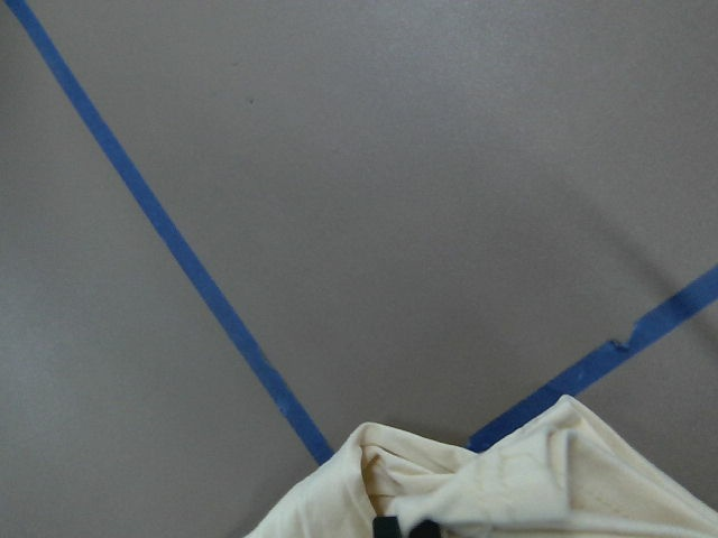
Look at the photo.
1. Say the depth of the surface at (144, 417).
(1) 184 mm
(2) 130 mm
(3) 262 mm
3
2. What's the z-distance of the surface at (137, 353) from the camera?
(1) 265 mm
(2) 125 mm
1
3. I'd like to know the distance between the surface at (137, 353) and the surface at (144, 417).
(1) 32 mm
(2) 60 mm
1
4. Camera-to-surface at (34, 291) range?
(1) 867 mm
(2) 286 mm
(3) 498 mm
2
